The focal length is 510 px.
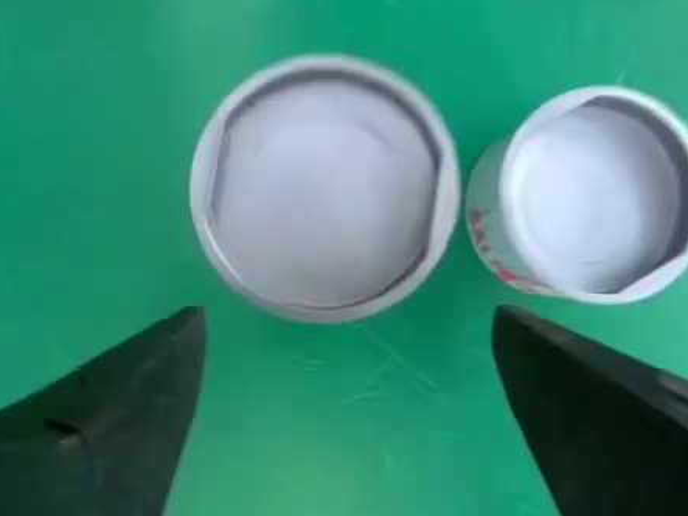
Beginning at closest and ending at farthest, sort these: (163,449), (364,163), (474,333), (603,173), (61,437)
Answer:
(61,437) → (163,449) → (364,163) → (603,173) → (474,333)

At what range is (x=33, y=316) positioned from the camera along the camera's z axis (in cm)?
16.3

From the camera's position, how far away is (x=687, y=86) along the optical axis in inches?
7.25

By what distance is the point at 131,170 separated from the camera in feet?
0.549

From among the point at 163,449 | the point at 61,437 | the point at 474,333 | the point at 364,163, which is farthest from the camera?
the point at 474,333

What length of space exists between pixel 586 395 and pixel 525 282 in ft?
0.253

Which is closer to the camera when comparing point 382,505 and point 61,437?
point 61,437

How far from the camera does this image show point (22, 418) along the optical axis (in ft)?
0.196

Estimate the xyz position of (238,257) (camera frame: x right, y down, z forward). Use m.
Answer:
(-0.025, 0.000, 0.120)

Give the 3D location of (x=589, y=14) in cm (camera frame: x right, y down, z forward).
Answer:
(8.7, -8.6, 18.2)

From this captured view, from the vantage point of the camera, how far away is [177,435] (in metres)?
0.090

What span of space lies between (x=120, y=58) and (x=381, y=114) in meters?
0.104

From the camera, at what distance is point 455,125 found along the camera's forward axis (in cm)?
17.7

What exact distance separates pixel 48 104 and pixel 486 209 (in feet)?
0.487

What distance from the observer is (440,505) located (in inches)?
6.82

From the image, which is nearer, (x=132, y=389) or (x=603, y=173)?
(x=132, y=389)

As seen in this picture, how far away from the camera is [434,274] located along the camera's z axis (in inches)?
6.88

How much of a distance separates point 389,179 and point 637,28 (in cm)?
12.8

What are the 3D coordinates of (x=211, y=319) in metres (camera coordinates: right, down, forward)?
(-0.044, 0.020, 0.168)

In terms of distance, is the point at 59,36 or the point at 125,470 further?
the point at 59,36

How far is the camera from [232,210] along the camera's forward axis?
4.69 inches

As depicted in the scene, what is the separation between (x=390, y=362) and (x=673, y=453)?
0.367 ft
